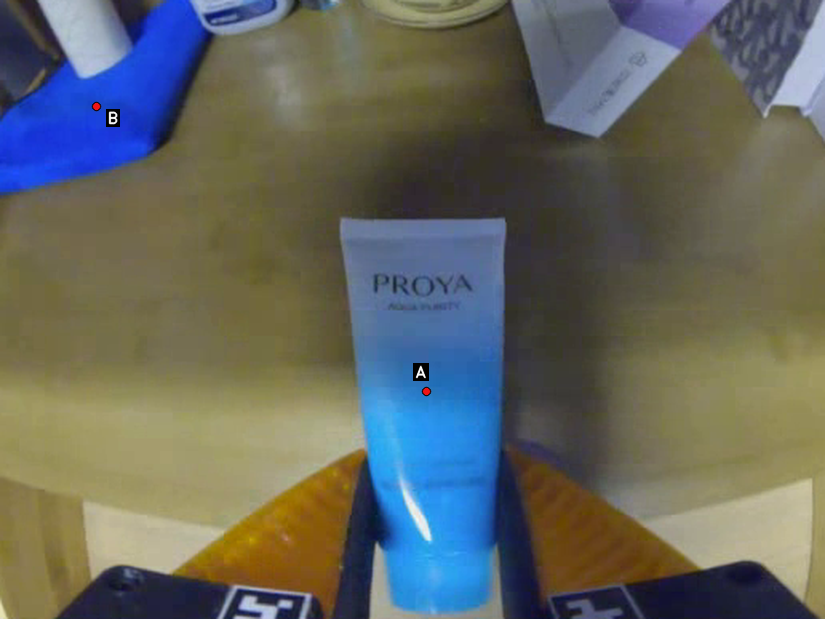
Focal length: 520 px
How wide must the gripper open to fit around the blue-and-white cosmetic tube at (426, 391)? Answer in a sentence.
The physical width of the blue-and-white cosmetic tube at (426, 391) comes out to 1.2 in.
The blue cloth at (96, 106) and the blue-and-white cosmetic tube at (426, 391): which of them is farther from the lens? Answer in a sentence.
Comparing the blue cloth at (96, 106) with the blue-and-white cosmetic tube at (426, 391), the object at greater depth is the blue cloth.
